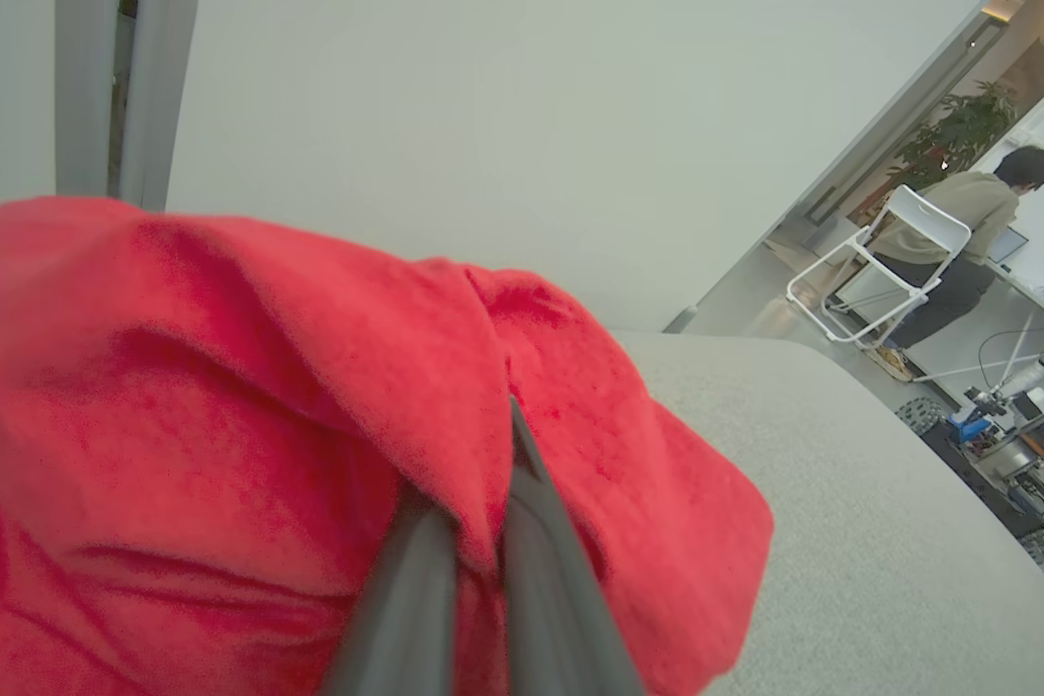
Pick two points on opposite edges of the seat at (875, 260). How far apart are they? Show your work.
Physical span ≈ 44.0 cm
Edges: (852, 235), (918, 305)
Apparent span = √((918 - 852)² + (305 - 235)²) = 96 px
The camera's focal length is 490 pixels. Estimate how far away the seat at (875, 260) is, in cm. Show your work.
Depth = focal length × physical span / apparent span = 490 × 44.0 / 96 = 224.6 cm
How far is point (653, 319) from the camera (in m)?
0.95
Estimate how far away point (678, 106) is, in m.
0.58
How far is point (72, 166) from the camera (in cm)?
39.3
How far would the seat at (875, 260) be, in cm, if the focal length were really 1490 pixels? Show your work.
Depth = focal length × physical span / apparent span = 1490 × 44.0 / 96 = 682.9 cm
